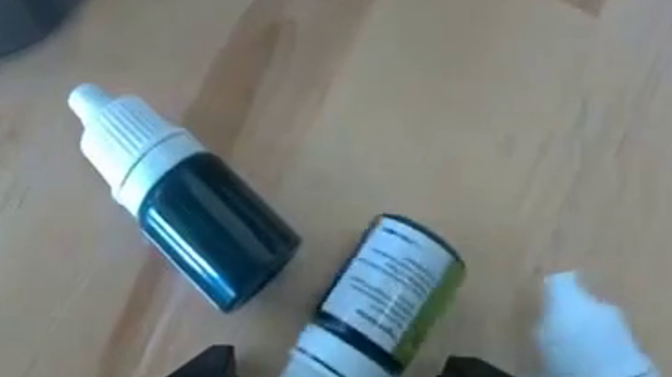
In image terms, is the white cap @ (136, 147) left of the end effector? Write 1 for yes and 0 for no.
1

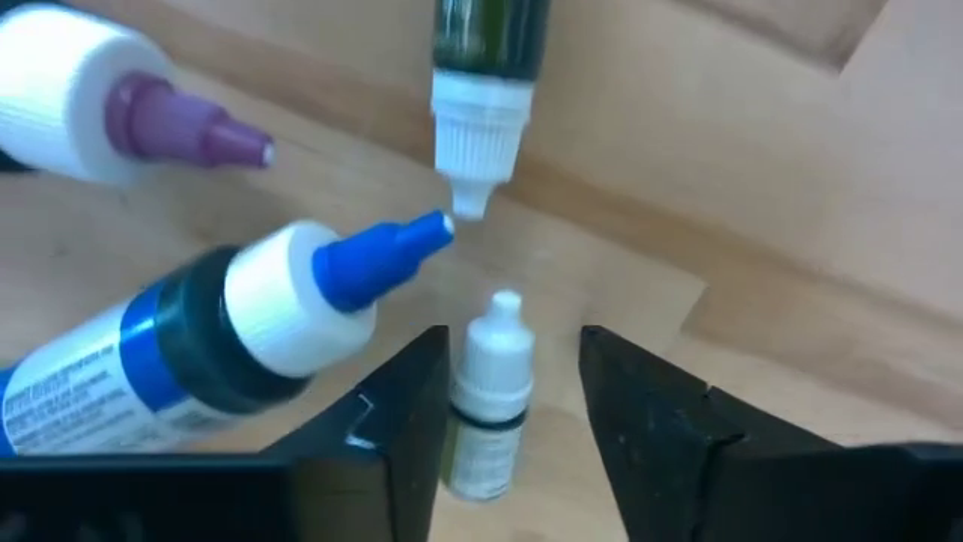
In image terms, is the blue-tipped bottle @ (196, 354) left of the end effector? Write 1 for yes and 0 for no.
1

